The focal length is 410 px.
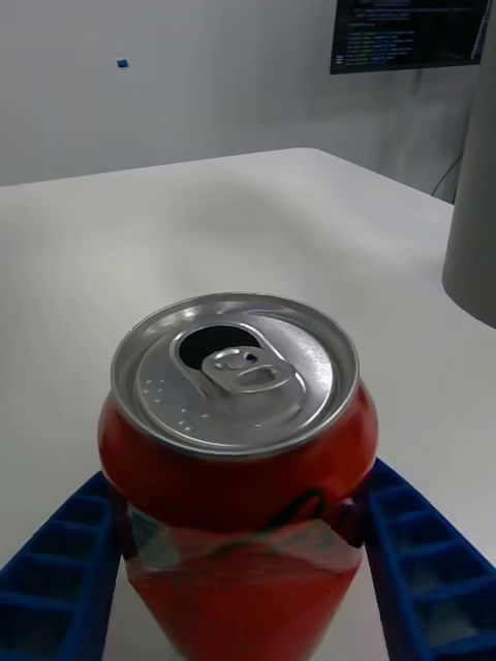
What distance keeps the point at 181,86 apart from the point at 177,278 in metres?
1.247

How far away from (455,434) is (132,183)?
0.591 metres

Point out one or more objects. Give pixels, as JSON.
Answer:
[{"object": "can", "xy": [241, 455]}]

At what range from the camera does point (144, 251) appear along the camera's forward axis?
42.8cm

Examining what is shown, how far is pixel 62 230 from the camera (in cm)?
47.9

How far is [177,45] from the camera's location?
1.277 m

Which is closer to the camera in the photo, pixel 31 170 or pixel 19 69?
pixel 19 69

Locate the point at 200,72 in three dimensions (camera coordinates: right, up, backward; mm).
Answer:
(-142, 869, -1337)

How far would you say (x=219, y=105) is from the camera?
1.409 meters

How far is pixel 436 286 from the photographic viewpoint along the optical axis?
35.6 centimetres

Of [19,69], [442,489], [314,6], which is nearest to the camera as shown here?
[442,489]

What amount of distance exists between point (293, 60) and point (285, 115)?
17.2 cm

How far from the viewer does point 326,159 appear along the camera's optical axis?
71.9 cm

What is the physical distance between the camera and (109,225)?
489 mm

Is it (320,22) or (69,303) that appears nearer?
(69,303)

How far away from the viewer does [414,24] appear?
4.146 ft

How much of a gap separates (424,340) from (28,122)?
4.740ft

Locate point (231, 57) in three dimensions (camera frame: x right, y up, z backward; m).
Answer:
(-0.039, 0.920, -1.335)
